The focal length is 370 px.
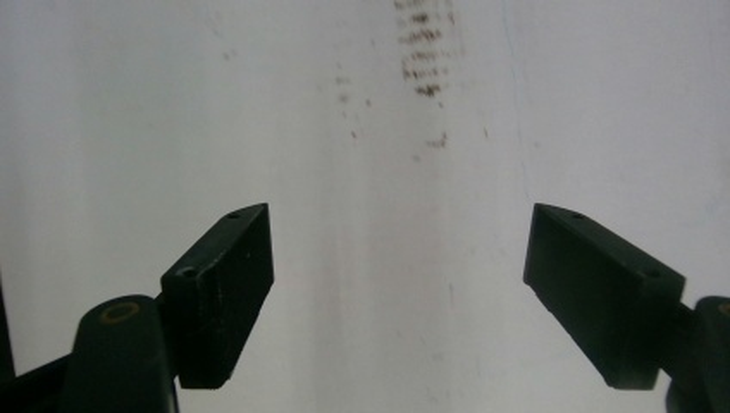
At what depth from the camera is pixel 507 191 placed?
0.806 ft

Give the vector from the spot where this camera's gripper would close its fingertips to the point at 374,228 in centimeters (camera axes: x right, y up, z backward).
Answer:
(-0.2, -0.4, -11.3)

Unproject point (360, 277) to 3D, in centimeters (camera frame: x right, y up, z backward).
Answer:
(-0.2, -4.2, -22.4)

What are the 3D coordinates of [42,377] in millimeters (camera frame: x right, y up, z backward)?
(-51, -27, -59)

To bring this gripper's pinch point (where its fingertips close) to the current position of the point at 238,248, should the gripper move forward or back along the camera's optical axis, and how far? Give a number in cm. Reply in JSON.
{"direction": "back", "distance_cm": 3.2}

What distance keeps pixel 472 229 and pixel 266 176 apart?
133 millimetres

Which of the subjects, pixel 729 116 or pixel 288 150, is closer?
pixel 288 150

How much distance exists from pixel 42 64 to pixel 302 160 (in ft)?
0.450

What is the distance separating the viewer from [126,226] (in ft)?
0.642

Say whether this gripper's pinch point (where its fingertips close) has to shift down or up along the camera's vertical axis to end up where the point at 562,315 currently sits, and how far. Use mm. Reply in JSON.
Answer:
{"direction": "down", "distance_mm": 17}

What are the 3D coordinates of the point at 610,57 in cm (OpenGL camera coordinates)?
(17.5, 10.6, -26.3)

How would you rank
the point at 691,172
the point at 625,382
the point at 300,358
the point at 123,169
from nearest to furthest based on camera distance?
the point at 625,382 < the point at 123,169 < the point at 300,358 < the point at 691,172

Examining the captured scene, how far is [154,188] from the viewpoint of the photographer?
0.198 meters

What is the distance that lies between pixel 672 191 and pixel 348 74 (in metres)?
0.255

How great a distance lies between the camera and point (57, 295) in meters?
0.189

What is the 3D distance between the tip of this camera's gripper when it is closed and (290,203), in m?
0.115

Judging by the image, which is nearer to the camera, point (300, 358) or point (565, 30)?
point (300, 358)

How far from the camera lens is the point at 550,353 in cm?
25.5

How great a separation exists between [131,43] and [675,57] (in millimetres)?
364

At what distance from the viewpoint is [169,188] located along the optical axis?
200 millimetres

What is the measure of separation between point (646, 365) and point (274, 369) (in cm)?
18.8

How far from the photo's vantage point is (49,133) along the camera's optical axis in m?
0.187

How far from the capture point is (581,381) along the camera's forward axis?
262 millimetres

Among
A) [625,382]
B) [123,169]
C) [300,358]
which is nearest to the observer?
[625,382]

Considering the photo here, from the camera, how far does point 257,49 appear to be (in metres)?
0.209

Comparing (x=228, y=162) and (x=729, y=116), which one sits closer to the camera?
(x=228, y=162)

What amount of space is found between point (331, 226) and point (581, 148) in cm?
18.2
